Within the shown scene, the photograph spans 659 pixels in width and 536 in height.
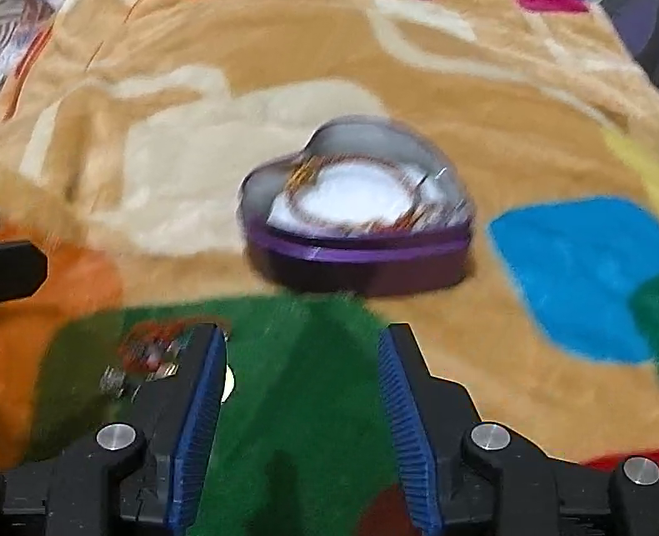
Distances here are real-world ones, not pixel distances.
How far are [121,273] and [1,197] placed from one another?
83mm

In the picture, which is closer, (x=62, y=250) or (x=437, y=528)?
(x=437, y=528)

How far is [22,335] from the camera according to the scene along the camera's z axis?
0.18 m

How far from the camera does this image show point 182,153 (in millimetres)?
290

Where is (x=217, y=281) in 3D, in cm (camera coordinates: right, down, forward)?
(-4.9, 0.6, 22.5)

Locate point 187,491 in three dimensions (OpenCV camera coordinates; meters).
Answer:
(-0.022, 0.036, 0.074)

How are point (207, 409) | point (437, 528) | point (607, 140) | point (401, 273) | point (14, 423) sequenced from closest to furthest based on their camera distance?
point (437, 528) < point (207, 409) < point (14, 423) < point (401, 273) < point (607, 140)

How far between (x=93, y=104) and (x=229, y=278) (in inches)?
7.27

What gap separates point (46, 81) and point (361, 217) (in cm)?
47.7

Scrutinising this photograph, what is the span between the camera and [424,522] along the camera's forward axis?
0.247 feet

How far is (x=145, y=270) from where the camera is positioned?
0.23m

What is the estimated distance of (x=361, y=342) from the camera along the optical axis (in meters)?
0.19

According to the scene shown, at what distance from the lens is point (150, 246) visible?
0.777 feet

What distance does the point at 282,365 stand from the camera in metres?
0.20

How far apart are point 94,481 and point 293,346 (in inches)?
5.32

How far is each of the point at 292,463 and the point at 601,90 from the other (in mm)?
488

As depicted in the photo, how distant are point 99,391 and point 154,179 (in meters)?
0.14

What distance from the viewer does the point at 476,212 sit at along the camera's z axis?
0.824 feet

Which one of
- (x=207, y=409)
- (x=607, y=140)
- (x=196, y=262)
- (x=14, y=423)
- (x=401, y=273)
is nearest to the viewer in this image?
(x=207, y=409)

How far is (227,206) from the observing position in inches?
10.22

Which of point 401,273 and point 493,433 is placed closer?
point 493,433

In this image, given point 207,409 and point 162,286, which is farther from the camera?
point 162,286

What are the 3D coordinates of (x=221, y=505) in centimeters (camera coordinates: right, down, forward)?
(-3.5, 8.0, 15.7)
